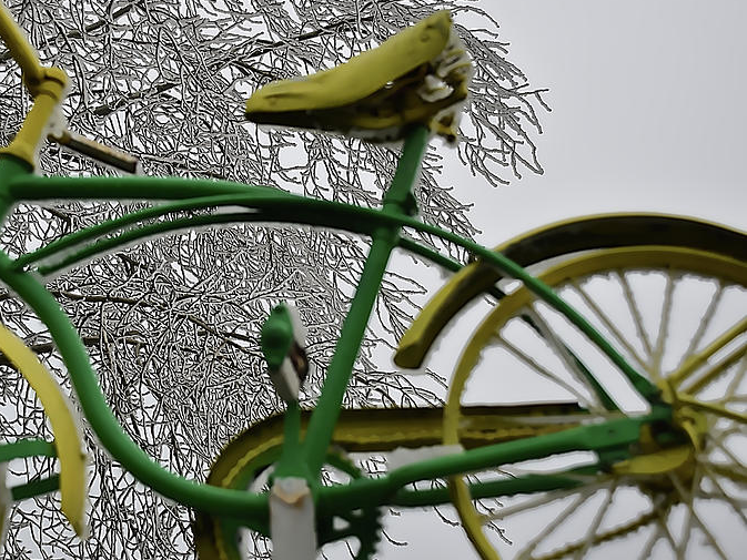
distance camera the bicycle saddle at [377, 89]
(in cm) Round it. 170 cm.
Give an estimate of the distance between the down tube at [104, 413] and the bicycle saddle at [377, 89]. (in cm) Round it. 51 cm.
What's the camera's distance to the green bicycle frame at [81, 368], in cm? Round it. 172 cm.
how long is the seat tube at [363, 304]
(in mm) 434 mm.
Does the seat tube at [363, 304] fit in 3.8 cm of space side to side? Yes.
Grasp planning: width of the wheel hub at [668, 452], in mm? 81 mm.
